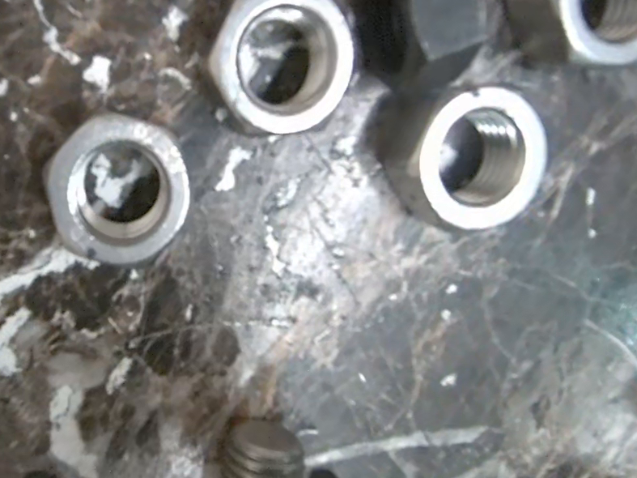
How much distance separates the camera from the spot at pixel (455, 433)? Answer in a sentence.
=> In camera coordinates, the spot at pixel (455, 433) has a depth of 133 millimeters.
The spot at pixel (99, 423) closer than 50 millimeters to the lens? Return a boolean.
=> false
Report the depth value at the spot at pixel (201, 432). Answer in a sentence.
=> The distance from the camera to the spot at pixel (201, 432) is 114 millimeters.
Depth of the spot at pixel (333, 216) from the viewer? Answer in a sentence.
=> The camera sees the spot at pixel (333, 216) at a depth of 113 millimeters.
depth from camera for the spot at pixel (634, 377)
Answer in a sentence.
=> The photo places the spot at pixel (634, 377) at a depth of 144 millimeters.
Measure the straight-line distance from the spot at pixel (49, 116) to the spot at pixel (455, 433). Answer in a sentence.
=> A straight line from the spot at pixel (49, 116) to the spot at pixel (455, 433) would be 105 millimeters long.
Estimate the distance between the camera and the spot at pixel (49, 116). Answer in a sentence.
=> The spot at pixel (49, 116) has a depth from the camera of 90 millimeters.
